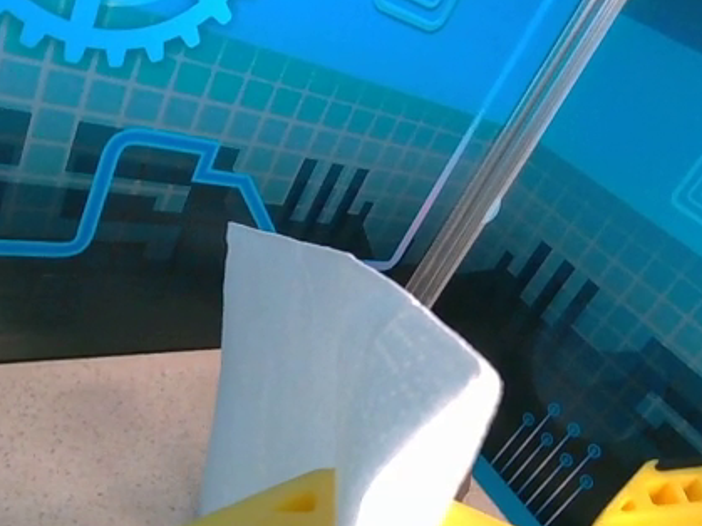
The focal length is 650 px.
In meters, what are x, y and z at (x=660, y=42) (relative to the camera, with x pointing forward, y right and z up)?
(0.804, 0.381, 0.271)

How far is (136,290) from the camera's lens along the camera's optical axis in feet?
2.422

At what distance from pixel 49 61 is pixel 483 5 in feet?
1.593

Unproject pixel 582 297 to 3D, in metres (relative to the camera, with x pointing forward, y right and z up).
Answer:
(0.870, 0.306, -0.046)

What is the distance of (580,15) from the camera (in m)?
0.845

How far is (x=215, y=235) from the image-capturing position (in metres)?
0.755

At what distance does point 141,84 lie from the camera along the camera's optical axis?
0.593 metres

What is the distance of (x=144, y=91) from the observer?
0.598m

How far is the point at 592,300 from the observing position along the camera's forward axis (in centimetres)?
86.1

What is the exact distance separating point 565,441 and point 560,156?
0.386 meters

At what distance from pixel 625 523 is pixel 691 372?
1.982ft

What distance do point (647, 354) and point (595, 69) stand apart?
0.375 meters

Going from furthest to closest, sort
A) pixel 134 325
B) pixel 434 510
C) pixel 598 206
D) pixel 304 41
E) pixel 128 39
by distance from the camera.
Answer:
pixel 598 206 > pixel 134 325 > pixel 304 41 > pixel 128 39 > pixel 434 510

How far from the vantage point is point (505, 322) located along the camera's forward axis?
3.127 ft

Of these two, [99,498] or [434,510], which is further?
[99,498]

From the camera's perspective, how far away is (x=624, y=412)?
0.824 metres

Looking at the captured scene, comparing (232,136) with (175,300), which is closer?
(232,136)

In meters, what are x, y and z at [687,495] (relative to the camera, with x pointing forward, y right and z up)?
(0.255, 0.131, -0.091)

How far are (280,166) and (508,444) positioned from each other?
51.9 cm

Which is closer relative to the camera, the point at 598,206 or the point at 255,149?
the point at 255,149

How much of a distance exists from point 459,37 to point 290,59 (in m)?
0.228

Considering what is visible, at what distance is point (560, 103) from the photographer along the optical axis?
2.942ft

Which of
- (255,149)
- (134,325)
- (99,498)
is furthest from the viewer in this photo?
(134,325)
